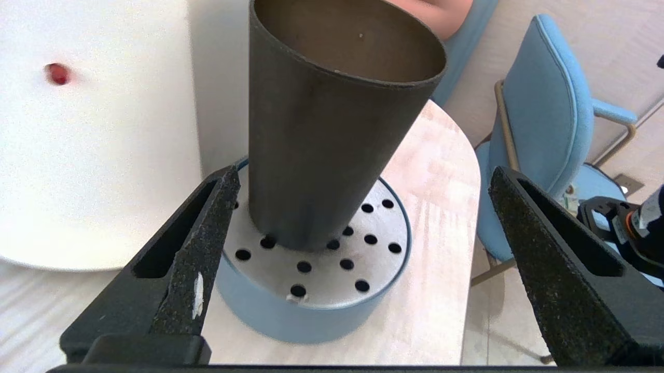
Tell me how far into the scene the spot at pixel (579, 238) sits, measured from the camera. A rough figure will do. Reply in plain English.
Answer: The camera is 0.09 m from the spot at pixel (579, 238).
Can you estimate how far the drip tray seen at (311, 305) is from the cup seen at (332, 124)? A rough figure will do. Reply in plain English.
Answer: It's about 0.10 m.
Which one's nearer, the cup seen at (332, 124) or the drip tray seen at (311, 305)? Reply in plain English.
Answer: The cup is closer.
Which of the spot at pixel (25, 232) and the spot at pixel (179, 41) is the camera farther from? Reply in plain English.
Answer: My answer is the spot at pixel (25, 232).
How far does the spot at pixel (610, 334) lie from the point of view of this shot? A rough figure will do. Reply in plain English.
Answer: The camera is 0.07 m from the spot at pixel (610, 334).
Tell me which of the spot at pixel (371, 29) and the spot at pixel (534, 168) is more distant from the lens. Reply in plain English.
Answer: The spot at pixel (534, 168) is farther.
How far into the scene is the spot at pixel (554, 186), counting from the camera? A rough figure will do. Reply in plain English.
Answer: Depth: 0.61 m.
